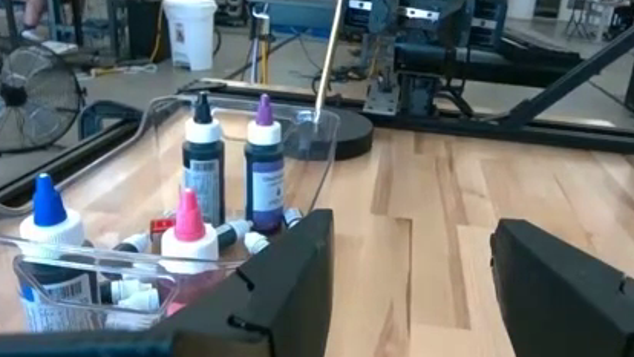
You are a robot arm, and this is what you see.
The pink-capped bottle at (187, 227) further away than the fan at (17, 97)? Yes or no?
no
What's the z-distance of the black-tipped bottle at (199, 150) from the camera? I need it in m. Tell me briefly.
The black-tipped bottle at (199, 150) appears at a camera distance of 0.349 m.
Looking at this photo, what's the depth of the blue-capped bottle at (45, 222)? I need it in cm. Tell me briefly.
The blue-capped bottle at (45, 222) is at a depth of 27.1 cm.
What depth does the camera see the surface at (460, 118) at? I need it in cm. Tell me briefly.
The distance between the lens and the surface at (460, 118) is 54.0 cm.
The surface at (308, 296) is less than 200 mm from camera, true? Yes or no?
yes
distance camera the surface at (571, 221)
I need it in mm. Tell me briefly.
The estimated depth of the surface at (571, 221) from the camera is 375 mm.
